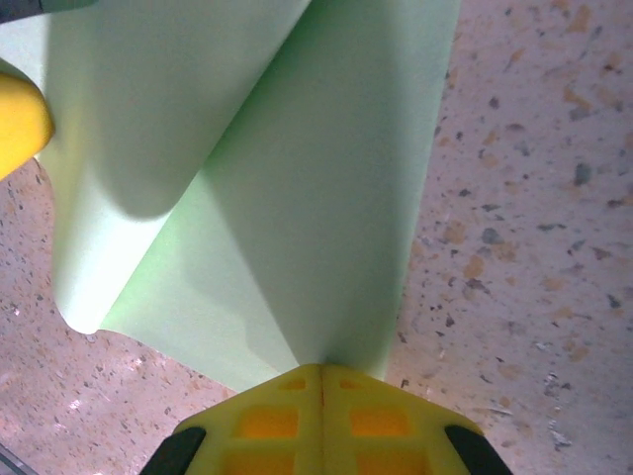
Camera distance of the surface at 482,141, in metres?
Close to 0.062 m.

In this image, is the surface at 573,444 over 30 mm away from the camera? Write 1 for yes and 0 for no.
1

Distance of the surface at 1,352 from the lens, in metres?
Maybe 0.190 m.

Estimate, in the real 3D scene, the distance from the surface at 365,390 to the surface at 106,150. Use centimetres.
Estimated: 7.9 cm.

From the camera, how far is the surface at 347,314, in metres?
Close to 0.083 m.

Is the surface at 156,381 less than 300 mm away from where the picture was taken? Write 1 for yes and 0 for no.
1

